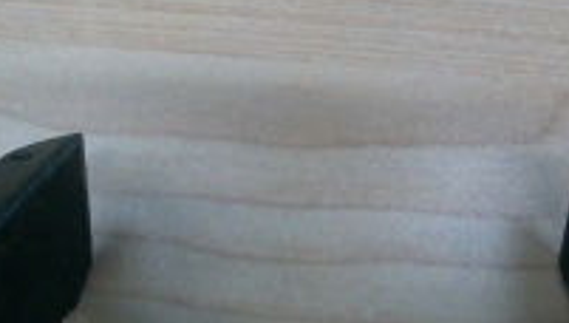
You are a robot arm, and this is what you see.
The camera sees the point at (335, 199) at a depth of 0.108 metres.
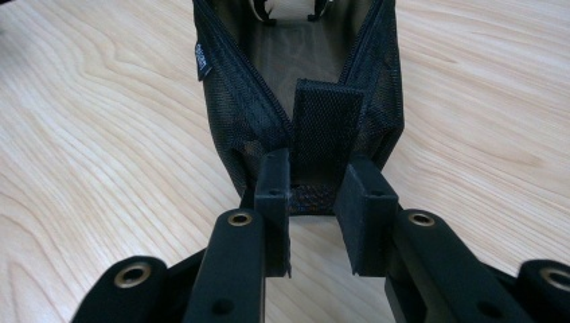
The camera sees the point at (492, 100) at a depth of 0.191 metres.
